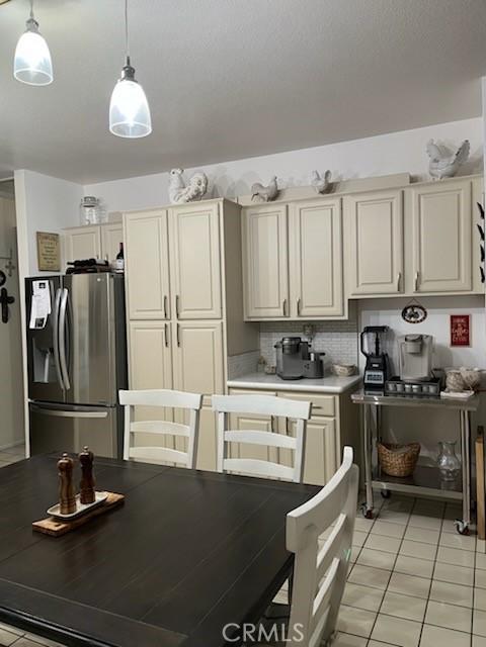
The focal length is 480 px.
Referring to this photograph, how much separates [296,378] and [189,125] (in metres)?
1.92

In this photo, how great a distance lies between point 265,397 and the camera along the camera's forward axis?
6.98 feet

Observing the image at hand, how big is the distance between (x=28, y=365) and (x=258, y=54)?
3.09 metres

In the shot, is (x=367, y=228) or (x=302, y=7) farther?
(x=367, y=228)

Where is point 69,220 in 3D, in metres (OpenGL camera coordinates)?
(-1.70, 1.00, -4.68)

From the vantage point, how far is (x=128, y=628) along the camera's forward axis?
988 millimetres

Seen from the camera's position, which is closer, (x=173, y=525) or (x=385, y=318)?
(x=173, y=525)

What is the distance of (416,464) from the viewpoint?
3.40m

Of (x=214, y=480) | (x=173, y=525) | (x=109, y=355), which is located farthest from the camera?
(x=109, y=355)

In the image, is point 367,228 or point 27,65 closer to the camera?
point 27,65

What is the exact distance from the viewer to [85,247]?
4516 mm

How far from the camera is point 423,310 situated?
3.47 meters

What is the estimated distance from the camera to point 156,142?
3.57 meters

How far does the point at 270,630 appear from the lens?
1.38 metres

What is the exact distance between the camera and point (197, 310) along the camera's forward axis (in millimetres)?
3633

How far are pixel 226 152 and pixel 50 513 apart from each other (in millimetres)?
3113

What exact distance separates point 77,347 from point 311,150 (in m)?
2.44

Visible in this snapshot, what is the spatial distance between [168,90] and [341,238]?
1.50m

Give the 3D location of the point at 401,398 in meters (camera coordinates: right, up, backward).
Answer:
(0.99, -0.47, -2.98)

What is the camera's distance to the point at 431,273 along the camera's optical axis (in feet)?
10.3

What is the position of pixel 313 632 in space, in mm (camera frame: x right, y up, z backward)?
(153, -673, -1043)

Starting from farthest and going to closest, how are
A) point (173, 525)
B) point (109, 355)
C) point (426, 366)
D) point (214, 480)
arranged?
point (109, 355) → point (426, 366) → point (214, 480) → point (173, 525)

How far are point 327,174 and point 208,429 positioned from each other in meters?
2.08
